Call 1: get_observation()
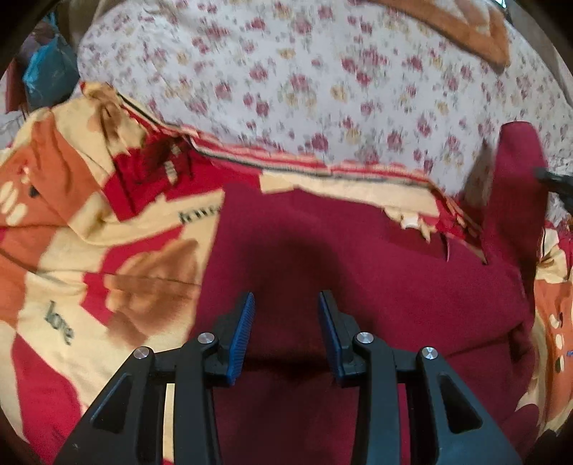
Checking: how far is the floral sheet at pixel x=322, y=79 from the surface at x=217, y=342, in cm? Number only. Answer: 32.6
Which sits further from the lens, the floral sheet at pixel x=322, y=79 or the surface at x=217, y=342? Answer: floral sheet at pixel x=322, y=79
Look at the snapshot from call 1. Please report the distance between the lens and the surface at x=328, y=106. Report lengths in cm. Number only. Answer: 26.0
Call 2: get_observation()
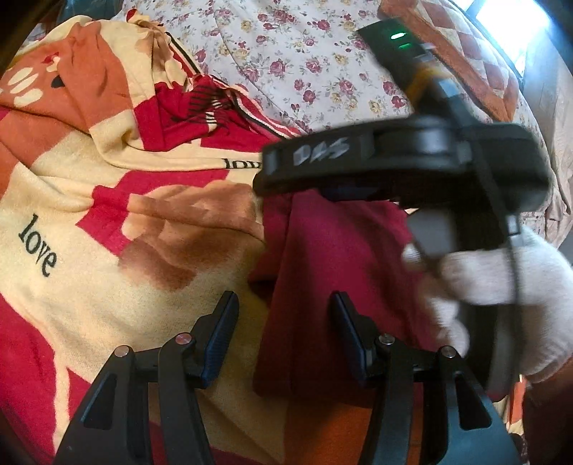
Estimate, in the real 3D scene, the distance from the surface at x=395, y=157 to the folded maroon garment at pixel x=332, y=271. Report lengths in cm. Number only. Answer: 9.2
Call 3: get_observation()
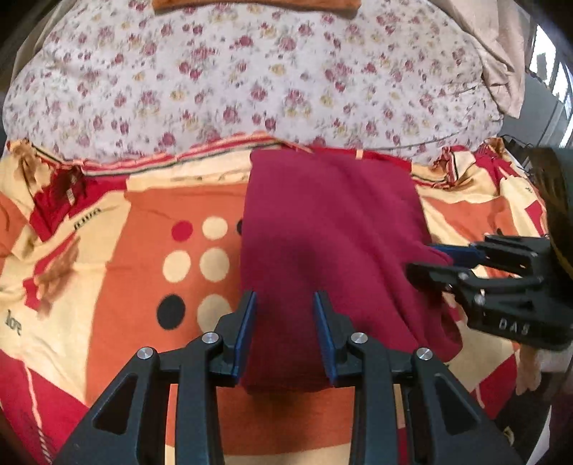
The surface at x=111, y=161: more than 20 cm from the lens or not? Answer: Yes
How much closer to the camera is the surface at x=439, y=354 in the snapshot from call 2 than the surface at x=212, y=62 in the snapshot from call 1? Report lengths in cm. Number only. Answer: 18.2
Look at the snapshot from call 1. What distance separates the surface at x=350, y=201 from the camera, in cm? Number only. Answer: 25.7
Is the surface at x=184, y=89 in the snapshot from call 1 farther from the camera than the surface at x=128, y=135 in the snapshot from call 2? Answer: Yes
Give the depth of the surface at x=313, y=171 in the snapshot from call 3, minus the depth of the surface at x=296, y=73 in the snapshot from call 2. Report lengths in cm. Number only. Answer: -7.7
